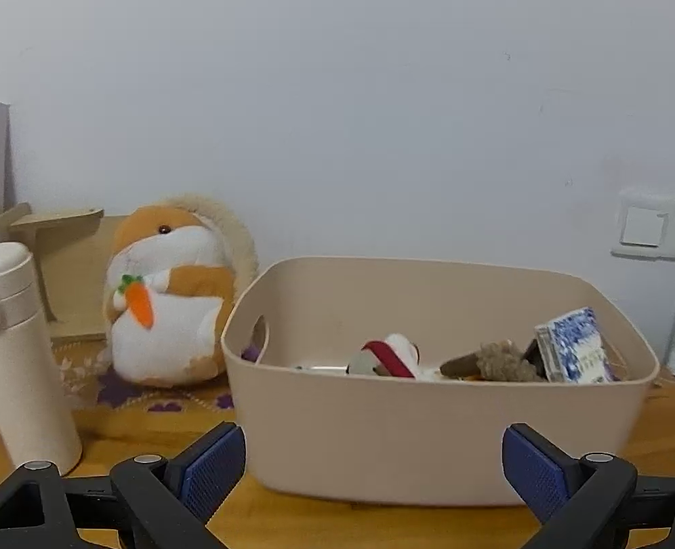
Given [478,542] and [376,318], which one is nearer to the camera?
[478,542]

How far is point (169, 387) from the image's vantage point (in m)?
0.461

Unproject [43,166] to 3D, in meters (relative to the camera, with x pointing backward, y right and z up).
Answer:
(-0.545, -0.367, 0.139)

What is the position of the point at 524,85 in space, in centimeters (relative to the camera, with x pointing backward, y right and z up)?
(-54.6, 21.9, 23.0)

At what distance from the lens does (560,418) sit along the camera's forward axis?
278mm

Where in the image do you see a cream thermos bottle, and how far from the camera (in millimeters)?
[15, 355], 298 millimeters

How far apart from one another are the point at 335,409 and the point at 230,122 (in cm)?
37.9

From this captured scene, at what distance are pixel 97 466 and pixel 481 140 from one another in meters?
0.527

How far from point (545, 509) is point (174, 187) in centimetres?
54.7

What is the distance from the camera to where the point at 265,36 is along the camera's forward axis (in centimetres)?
51.6

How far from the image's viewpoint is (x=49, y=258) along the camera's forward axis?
547 millimetres

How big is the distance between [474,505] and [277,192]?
1.311ft

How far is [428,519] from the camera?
0.321 meters

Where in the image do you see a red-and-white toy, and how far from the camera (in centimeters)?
(392, 356), 36.9 centimeters

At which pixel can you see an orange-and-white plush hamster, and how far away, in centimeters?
(170, 294), 42.4 centimeters

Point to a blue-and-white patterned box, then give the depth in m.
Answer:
(575, 346), 0.303 m

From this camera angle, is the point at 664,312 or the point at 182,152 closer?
the point at 182,152

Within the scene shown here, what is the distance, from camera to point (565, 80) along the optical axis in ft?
1.789

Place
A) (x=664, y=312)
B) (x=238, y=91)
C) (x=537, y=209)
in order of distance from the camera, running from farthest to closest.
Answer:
1. (x=664, y=312)
2. (x=537, y=209)
3. (x=238, y=91)

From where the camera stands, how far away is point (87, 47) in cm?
50.1

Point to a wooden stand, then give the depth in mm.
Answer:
[58, 247], 540 mm

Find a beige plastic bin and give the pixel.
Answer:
(438, 430)

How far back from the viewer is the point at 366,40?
0.523 metres
